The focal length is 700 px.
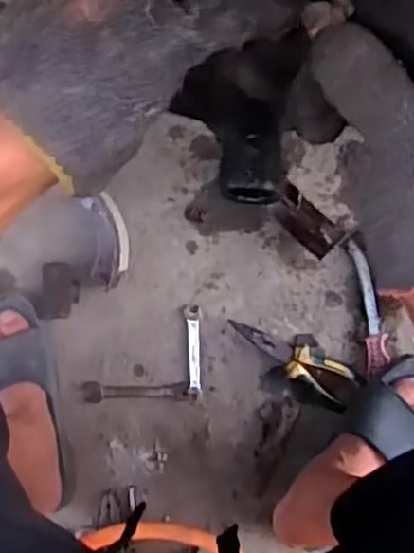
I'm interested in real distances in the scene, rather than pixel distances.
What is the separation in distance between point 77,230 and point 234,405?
29.4 centimetres

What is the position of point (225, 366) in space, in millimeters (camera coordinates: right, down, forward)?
(24, 114, 874)

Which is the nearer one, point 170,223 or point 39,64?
point 39,64

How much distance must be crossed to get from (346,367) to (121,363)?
0.931ft

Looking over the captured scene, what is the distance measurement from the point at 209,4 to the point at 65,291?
2.008ft

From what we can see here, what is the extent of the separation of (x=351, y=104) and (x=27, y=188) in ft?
0.47

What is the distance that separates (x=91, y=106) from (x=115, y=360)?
2.061 ft

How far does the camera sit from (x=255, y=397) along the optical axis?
2.835 ft

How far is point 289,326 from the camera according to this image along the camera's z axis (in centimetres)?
88.1

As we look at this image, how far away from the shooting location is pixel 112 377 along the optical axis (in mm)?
875

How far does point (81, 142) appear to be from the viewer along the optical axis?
28.4cm

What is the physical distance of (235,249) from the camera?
884 millimetres

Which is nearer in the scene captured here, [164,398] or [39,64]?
[39,64]

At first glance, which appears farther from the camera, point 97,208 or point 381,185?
point 97,208

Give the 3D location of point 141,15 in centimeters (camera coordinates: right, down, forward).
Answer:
(-2.4, -9.5, 26.8)

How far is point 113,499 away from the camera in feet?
2.81

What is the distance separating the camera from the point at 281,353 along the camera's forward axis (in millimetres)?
854

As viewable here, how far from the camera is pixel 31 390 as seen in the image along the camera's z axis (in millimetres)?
816

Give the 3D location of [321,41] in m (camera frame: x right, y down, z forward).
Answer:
(0.046, -0.094, 0.295)

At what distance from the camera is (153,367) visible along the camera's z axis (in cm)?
87.4

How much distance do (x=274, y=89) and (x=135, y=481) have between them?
2.125ft
